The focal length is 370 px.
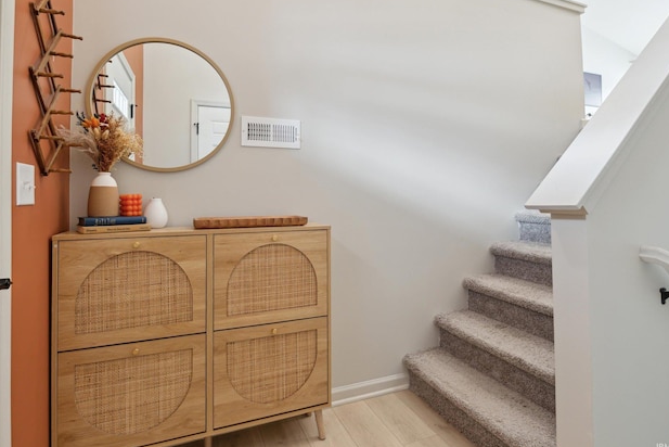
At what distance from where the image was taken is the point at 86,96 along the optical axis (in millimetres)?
1556

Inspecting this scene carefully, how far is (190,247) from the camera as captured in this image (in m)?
1.44

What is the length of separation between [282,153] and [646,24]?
4798 mm

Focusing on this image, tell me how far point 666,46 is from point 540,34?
1.66m

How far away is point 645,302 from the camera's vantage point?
3.94 ft

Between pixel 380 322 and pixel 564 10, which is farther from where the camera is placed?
pixel 564 10

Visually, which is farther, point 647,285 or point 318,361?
point 318,361

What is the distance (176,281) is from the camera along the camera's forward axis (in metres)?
1.42

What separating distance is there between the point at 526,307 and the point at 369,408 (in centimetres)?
97

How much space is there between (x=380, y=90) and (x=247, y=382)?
167cm

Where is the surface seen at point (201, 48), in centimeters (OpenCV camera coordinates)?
(-64, -83, 174)

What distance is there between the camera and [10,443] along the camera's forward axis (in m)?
0.91

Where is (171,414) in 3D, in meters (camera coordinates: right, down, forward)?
(-0.63, 0.74, 1.41)

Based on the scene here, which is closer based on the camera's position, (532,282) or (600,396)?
(600,396)

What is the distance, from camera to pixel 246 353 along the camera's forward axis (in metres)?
1.52

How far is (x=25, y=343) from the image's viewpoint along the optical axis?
3.46ft

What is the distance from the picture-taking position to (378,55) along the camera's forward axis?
213cm

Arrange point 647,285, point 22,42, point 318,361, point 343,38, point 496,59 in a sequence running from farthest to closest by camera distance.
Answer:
1. point 496,59
2. point 343,38
3. point 318,361
4. point 647,285
5. point 22,42

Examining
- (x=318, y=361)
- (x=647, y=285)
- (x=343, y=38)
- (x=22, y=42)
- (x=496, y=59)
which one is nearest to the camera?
(x=22, y=42)

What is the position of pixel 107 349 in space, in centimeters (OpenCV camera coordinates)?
(-82, 46, 133)

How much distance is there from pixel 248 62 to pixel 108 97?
654 millimetres

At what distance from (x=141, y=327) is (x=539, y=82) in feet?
9.64

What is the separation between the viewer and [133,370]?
1.36 m
